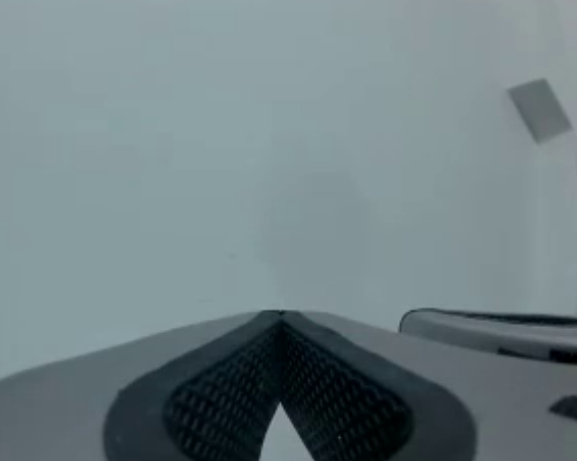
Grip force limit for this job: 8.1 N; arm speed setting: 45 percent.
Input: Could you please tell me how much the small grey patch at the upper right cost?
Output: I'm sorry, but the photo can't tell me its price.
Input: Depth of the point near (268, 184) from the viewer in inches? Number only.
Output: 23.0
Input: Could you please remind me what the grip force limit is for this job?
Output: It is 8.1 N.
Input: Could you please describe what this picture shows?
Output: A mostly blank, pale grey surface fills the view, with a small darker grey four-sided patch at the upper right, part of a pale object with dark edging at the lower right, and the dark, textured fingers of a gripper at the bottom.
